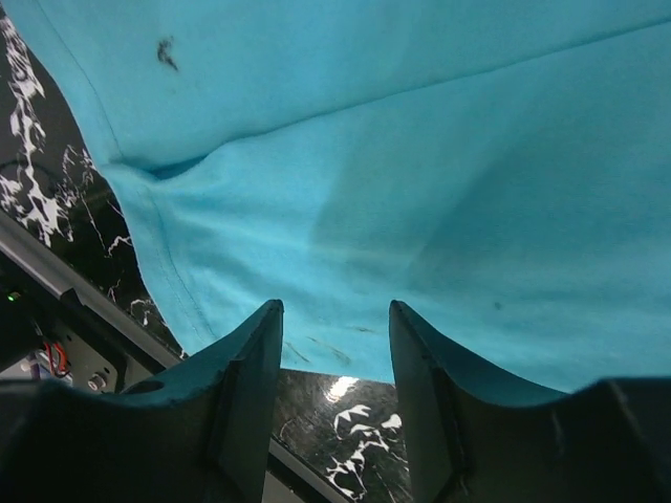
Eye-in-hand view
how far away is the shirt at (367,157) from the camera in this shot
Reply in plain English.
Answer: Its depth is about 14.6 cm.
Pick the farther one: pixel (180,288) or pixel (473,95). Reply in plain English.
Answer: pixel (180,288)
Of pixel (316,466) and pixel (198,424), which is a longer way from the camera? Reply in plain English.
Answer: Pixel (316,466) is deeper.
What's the distance to pixel (610,86) from the camera position? Reply in plain English.
Answer: 10.4 cm or so.
does the camera sit more than 7.3 cm from pixel (429,176)
Yes or no?
Answer: Yes
Can you tell how far pixel (380,22) is from the camera? Reply in plain English.
Answer: Pixel (380,22) sits about 12.3 cm away.
